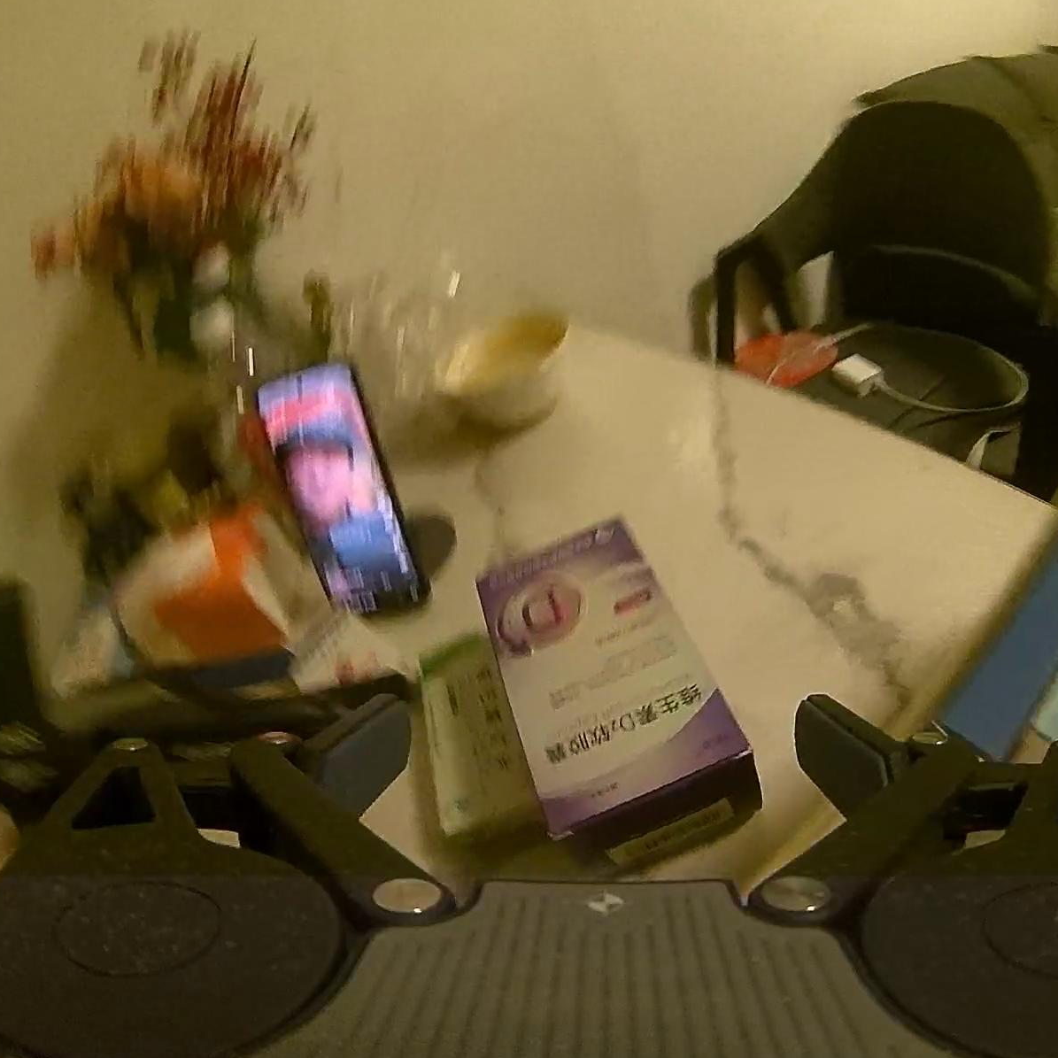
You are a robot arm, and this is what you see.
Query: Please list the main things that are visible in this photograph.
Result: The photograph shows flowers, a lit smartphone, a bowl, a purple and white box, a green and white box, a marble-patterned table, and a black chair with a white cable on its seat.
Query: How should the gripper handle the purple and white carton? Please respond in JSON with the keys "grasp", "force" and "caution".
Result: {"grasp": "close the jaws on two opposite sides of the carton", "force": "gentle", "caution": "avoid crushing the cardboard or knocking the box beside it"}
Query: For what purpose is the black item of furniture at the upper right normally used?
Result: Sitting on.
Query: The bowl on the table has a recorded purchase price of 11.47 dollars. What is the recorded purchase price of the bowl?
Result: The recorded purchase price of the bowl is 11.47 dollars.
Query: What's the actual width across the purple box at (616, 678)?
Result: 2.9 inches
